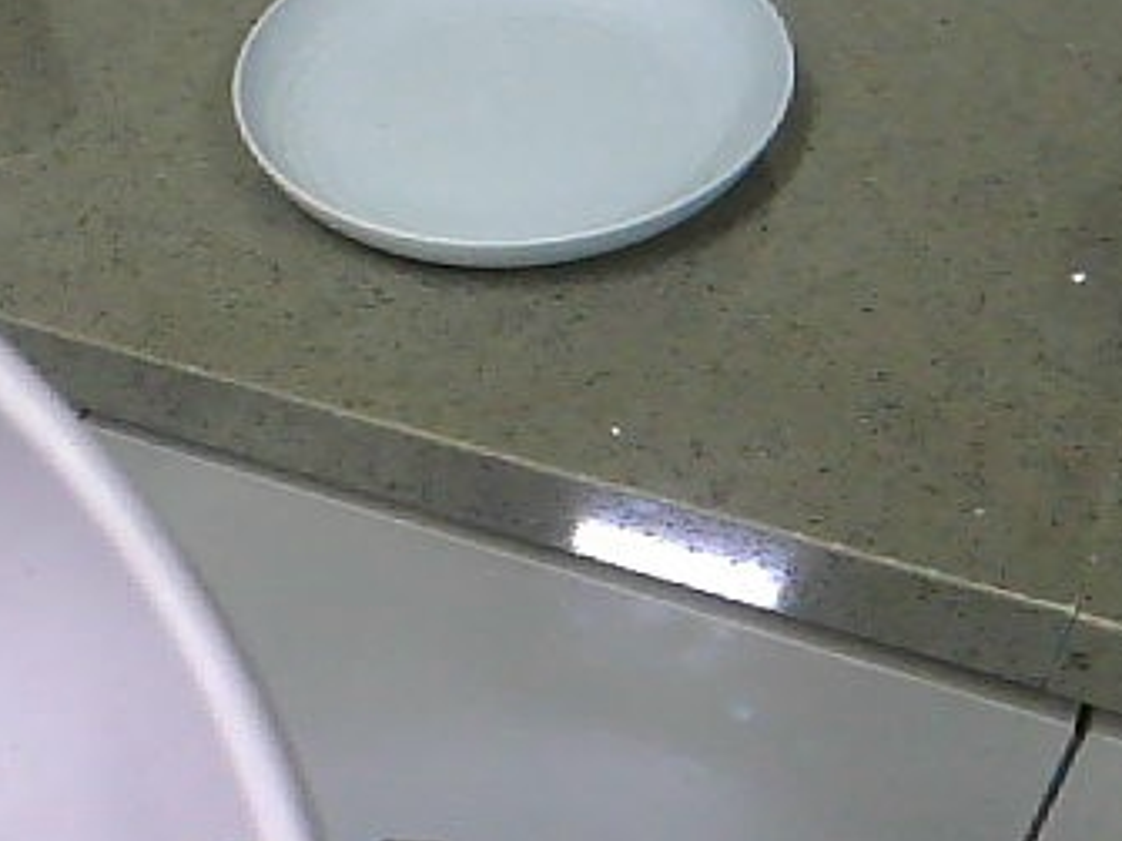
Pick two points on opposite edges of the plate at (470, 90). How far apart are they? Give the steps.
Real size ≈ 21.8 cm
Opposite edges: (236, 90), (788, 90)
Size in pixels = 788 - 236 = 552 px
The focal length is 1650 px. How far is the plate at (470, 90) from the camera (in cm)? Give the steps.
Depth = focal length × real size / size in pixels = 1650 × 21.8 / 552 = 65.2 cm
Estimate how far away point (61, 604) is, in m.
0.142
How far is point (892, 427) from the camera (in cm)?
55.8
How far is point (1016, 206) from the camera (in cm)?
62.3
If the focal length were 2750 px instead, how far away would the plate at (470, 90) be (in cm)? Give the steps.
Depth = focal length × real size / size in pixels = 2750 × 21.8 / 552 = 108.6 cm
